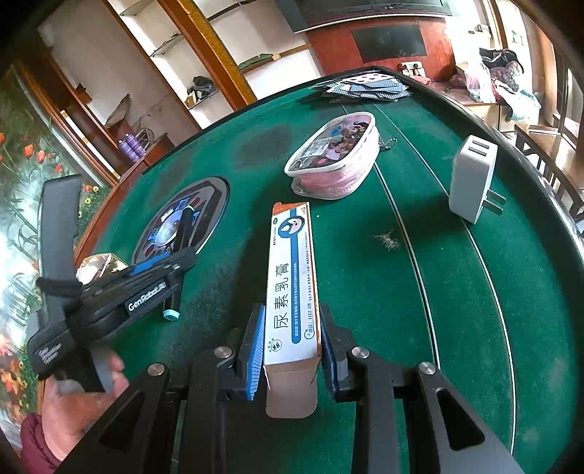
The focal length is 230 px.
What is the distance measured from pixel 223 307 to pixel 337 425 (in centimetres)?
11.9

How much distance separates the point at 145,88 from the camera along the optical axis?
1.08 meters

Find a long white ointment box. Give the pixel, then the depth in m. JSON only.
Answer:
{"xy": [292, 276], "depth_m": 0.121}

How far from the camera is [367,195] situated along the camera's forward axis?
0.560ft

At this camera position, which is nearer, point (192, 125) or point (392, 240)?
point (392, 240)

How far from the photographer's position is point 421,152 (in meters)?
0.17

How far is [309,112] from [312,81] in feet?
0.74

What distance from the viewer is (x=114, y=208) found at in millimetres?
1093

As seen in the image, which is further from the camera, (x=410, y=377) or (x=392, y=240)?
(x=392, y=240)

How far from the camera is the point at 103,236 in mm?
486

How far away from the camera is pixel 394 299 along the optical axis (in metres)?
0.12

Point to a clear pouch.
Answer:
[332,160]

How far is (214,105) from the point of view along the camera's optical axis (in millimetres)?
1239

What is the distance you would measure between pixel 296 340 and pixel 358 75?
0.49 m

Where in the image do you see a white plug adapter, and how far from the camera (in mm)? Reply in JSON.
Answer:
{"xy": [472, 178], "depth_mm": 93}

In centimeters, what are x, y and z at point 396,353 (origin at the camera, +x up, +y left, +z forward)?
(-5.4, -5.7, 10.1)

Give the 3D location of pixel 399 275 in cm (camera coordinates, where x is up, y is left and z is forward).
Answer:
(-1.4, -6.8, 12.4)

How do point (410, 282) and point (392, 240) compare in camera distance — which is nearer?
point (410, 282)

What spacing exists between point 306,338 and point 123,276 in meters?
0.18

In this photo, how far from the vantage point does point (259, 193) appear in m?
0.23
